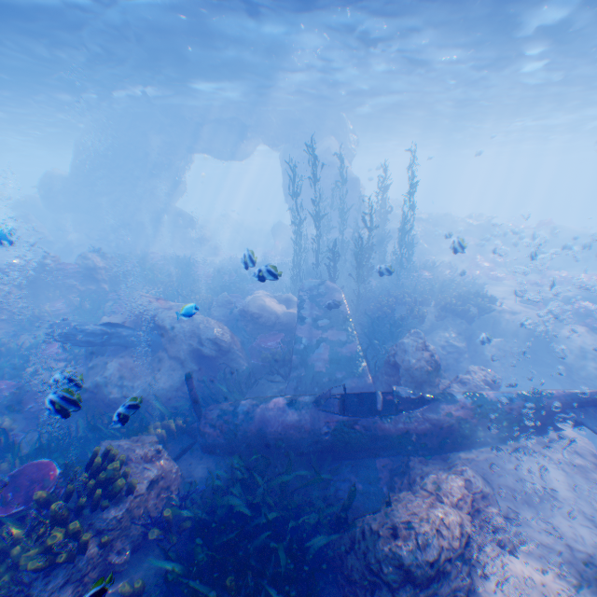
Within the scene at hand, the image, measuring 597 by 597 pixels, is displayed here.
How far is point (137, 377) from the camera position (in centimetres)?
999

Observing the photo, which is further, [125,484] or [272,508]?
[272,508]

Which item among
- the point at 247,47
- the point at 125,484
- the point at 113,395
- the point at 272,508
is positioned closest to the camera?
the point at 125,484

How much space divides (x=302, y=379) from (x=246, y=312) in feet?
14.5

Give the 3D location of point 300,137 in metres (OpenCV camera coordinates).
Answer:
(0.20, -13.47, 24.98)

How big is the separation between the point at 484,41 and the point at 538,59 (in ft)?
14.9

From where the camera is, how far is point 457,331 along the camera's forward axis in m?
13.5

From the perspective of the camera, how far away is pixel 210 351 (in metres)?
10.5

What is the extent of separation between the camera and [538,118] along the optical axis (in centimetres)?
2847

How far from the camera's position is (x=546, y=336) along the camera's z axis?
1384cm

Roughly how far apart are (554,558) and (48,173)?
38195 millimetres

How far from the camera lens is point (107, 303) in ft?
51.1

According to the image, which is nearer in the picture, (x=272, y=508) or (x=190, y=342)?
(x=272, y=508)

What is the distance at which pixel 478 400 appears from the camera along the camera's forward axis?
242 inches

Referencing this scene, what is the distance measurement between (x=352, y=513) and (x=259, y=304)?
8.12 meters

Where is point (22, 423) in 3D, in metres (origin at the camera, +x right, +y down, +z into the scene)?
(-8.79, 3.97, 9.52)

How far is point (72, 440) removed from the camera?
26.1 feet

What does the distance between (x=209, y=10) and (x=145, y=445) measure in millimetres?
14940

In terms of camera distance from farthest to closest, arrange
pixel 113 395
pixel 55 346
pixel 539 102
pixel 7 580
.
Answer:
pixel 539 102, pixel 55 346, pixel 113 395, pixel 7 580

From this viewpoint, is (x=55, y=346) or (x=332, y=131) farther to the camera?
(x=332, y=131)

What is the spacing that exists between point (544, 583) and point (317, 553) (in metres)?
3.37

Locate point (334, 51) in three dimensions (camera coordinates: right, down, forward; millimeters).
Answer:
(1769, -12153, 14703)

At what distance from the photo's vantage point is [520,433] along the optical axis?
618 centimetres
